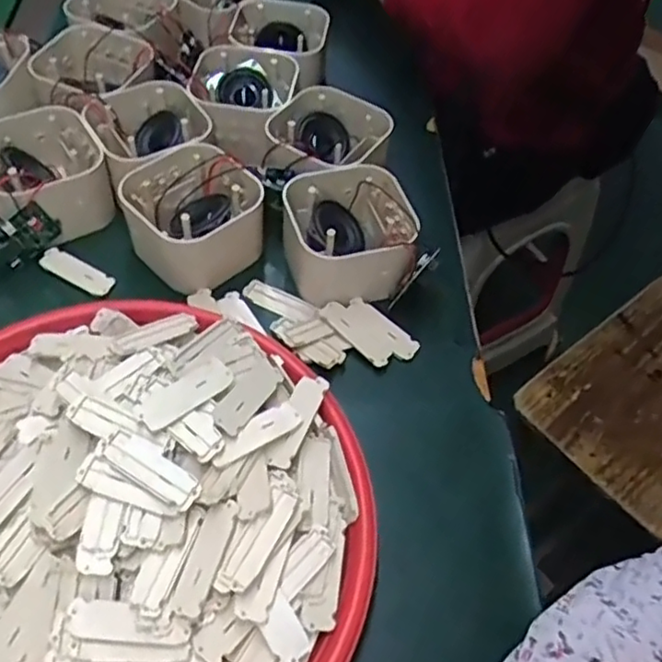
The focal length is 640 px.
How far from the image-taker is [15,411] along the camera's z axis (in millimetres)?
369

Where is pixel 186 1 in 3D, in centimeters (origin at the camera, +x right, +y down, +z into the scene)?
(-13.7, -31.2, 60.7)

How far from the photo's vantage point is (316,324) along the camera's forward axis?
0.46 m

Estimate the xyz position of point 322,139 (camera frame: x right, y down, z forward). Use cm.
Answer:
(-0.7, -16.2, 54.2)

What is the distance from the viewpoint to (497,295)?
4.332ft

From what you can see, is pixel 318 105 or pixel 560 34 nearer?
pixel 318 105

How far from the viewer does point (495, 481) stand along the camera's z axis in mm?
416

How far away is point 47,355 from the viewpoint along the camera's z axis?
0.39 meters

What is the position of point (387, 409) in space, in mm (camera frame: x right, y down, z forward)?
(39, 54, 442)

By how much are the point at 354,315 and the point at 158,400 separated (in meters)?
0.17

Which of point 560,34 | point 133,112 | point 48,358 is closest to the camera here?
point 48,358

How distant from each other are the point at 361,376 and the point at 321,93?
25.0 centimetres

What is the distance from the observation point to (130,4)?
63.4 centimetres

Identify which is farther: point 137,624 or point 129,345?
point 129,345

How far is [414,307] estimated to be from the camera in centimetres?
47.5

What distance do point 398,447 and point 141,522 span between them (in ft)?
0.58

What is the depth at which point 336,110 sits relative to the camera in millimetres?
544

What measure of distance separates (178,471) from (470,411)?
0.673ft

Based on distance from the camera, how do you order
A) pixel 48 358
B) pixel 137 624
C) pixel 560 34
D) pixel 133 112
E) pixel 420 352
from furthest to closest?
1. pixel 560 34
2. pixel 133 112
3. pixel 420 352
4. pixel 48 358
5. pixel 137 624

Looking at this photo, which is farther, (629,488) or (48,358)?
(629,488)

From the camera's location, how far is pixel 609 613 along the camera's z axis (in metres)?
0.34

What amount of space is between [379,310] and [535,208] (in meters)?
0.60

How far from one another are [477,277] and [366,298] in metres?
0.55
